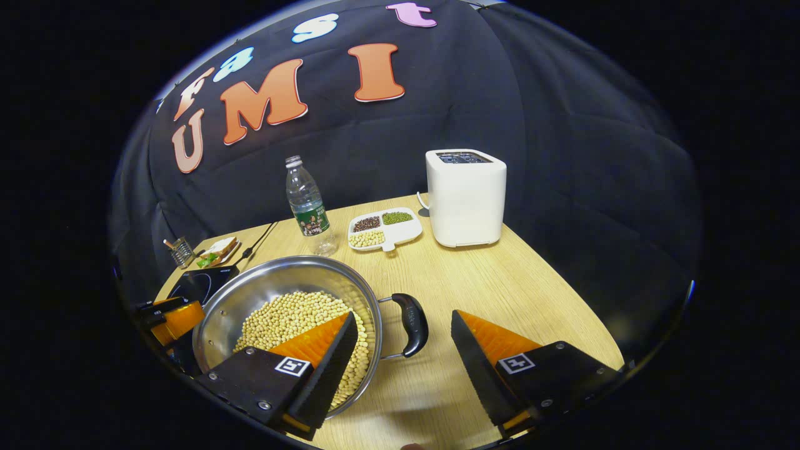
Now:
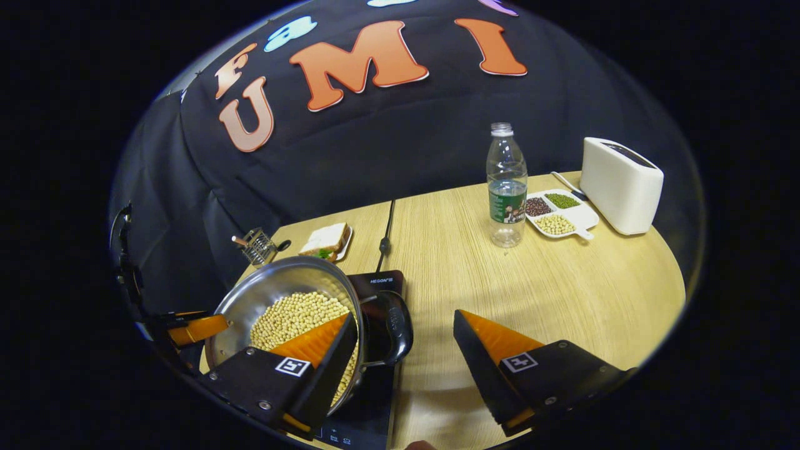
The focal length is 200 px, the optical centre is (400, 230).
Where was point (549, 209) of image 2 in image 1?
[377, 225]
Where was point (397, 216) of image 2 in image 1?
[271, 234]
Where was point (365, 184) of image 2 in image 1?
[260, 206]
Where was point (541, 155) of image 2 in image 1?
[411, 176]
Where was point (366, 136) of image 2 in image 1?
[260, 166]
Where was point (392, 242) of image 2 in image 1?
[255, 252]
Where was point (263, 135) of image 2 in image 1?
[195, 160]
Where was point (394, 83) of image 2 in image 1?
[280, 121]
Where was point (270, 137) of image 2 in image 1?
[199, 163]
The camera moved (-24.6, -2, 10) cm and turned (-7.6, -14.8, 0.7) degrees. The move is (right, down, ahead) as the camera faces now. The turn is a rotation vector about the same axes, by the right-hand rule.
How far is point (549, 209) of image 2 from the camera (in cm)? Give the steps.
In image 1: (377, 225)
Lens distortion: too large to triangulate
Estimated depth ≈ 32.2 cm
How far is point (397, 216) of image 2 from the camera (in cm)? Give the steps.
In image 1: (271, 234)
Lens distortion: too large to triangulate
Estimated depth ≈ 49.6 cm
